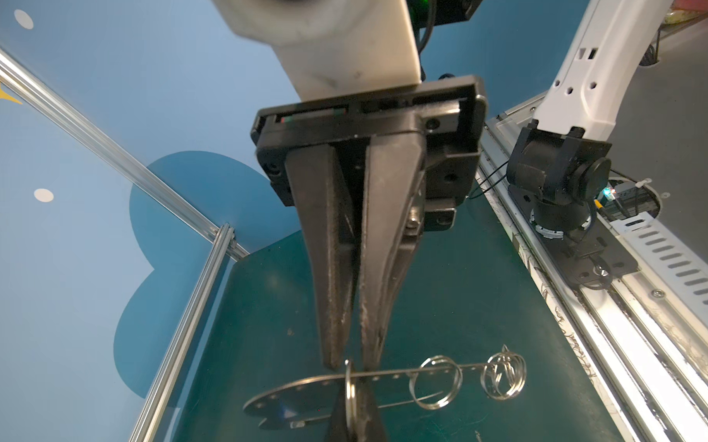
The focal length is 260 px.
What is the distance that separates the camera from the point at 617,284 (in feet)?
1.02

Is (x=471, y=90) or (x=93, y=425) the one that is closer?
(x=471, y=90)

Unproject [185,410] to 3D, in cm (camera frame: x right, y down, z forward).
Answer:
(-35.9, 37.7, 51.3)

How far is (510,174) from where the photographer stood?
0.34 metres

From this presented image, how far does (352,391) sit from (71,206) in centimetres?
70.6

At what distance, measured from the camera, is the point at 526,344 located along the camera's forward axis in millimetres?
312

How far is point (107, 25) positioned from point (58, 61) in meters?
0.13

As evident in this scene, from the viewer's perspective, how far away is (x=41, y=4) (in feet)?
1.52

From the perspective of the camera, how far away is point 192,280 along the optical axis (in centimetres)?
67.2

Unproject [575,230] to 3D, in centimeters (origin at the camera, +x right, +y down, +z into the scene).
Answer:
(29.4, 1.3, 35.0)

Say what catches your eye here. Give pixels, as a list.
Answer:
- keyring (350, 390)

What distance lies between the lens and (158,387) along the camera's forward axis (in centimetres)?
48.0

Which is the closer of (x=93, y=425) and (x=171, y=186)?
(x=93, y=425)

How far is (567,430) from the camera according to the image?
24.8 cm

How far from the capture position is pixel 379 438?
0.06m

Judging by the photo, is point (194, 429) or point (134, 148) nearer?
point (194, 429)

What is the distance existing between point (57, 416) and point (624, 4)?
2.833ft

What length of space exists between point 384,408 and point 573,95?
0.41 meters
